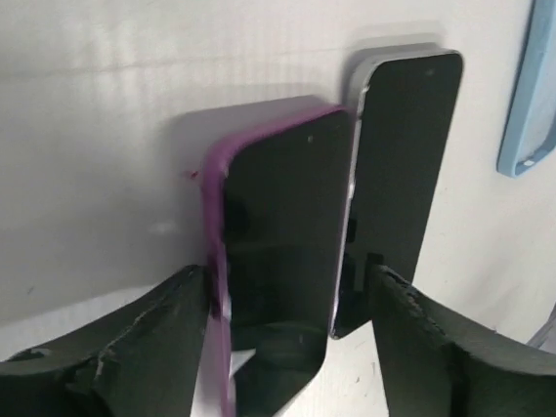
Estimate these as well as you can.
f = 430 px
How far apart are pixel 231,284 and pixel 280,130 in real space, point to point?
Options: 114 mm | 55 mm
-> 55 mm
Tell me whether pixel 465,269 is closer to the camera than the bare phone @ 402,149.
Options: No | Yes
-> No
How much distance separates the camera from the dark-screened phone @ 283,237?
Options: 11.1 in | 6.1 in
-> 6.1 in
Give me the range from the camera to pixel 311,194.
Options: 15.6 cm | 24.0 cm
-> 15.6 cm
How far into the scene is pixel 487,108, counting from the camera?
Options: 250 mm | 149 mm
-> 250 mm
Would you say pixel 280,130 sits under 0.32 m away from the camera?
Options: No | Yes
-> Yes
